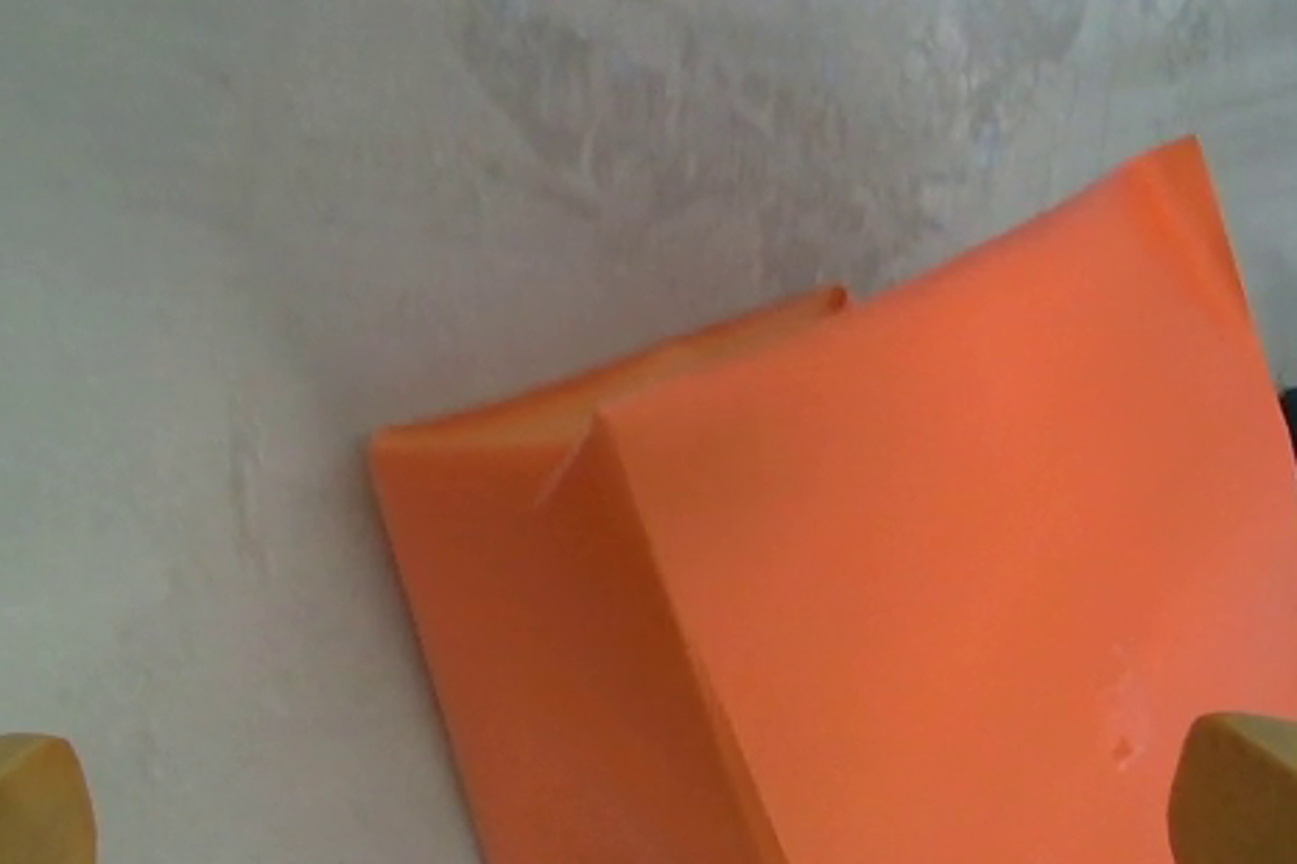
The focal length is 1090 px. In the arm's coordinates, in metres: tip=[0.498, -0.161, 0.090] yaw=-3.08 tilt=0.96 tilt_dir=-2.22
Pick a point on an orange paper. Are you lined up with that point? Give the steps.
Orange paper: at (834, 616)
Going straight down, the gripper lands at: (266, 711)
Error right in the picture ~ 0.031 m
Error up in the picture ~ 0.013 m
Picture right, in the arm's axes = (cos(yaw), sin(yaw)) = (cos(-3.08), sin(-3.08)) = (-0.998, -0.062)
Picture up, in the arm's axes = (-sin(yaw), cos(yaw)) = (0.062, -0.998)
Move = error right * picture right + error up * picture up = 0.031 * (-0.998, -0.062) + 0.013 * (0.062, -0.998) = (-0.030, -0.015) m
Goal = tip + move = (0.498, -0.161) + (-0.030, -0.015) = (0.468, -0.176) m
Distance to move = sqrt((-0.030)**2 + (-0.015)**2) = 0.034 m
Lined up (within 0.02 m)? 0.034 >= 0.02, so no
